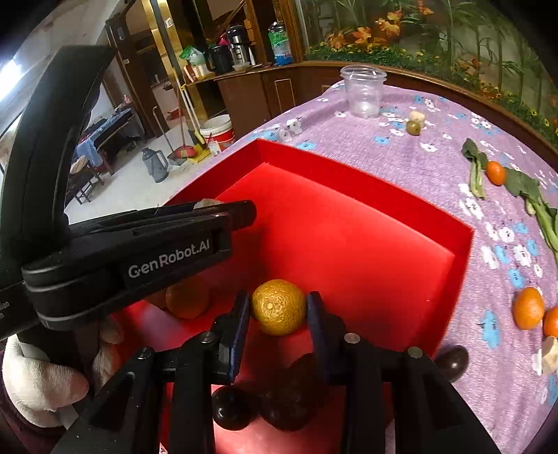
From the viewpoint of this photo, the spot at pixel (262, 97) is 115 cm away.
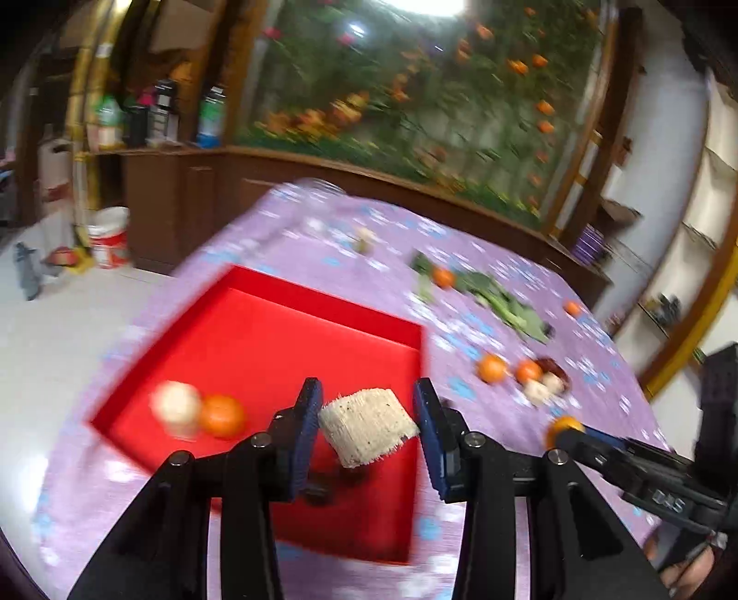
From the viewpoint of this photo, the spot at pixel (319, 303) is 30 cm away.
